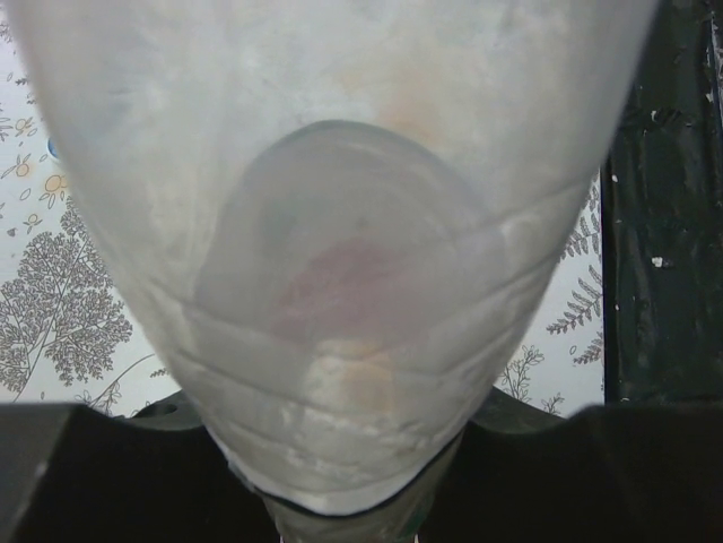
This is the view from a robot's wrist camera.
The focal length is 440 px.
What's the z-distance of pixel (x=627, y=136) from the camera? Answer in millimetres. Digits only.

259

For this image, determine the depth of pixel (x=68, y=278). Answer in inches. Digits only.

9.9

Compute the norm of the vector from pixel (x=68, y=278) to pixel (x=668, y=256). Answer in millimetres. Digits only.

337

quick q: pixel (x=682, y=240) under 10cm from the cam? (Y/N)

N.

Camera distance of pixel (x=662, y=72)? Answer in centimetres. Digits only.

26.9

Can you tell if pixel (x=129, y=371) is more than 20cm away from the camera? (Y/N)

Y.

